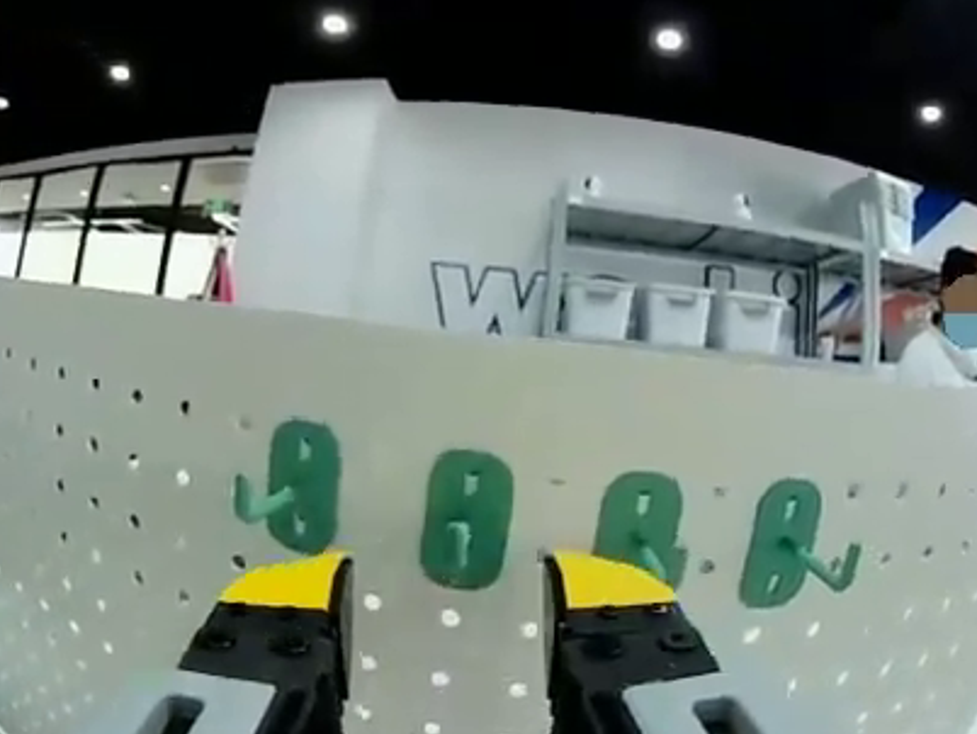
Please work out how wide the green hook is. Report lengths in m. 0.025 m
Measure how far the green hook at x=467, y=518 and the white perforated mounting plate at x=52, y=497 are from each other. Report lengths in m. 0.193 m
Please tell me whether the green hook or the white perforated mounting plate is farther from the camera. The white perforated mounting plate
